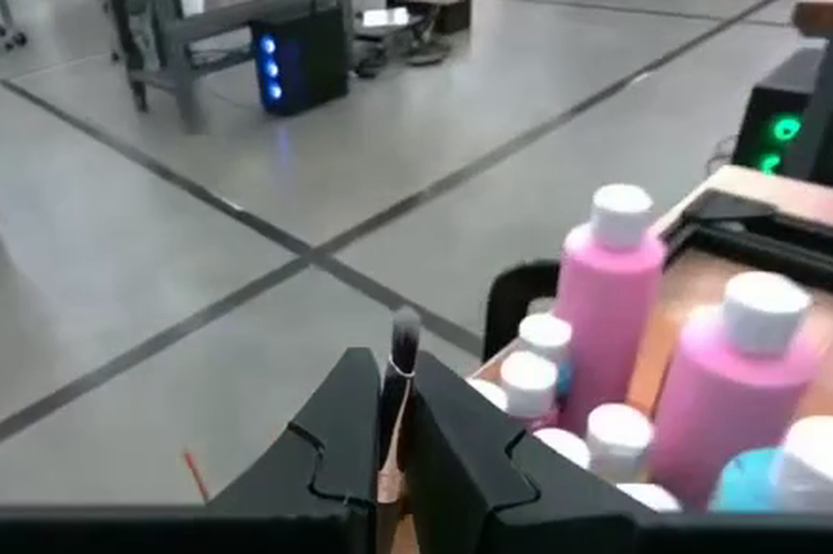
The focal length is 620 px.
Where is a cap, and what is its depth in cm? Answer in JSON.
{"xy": [765, 306], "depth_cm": 23.2}
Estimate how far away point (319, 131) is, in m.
3.019
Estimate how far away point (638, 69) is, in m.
3.320
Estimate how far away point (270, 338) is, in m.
1.806
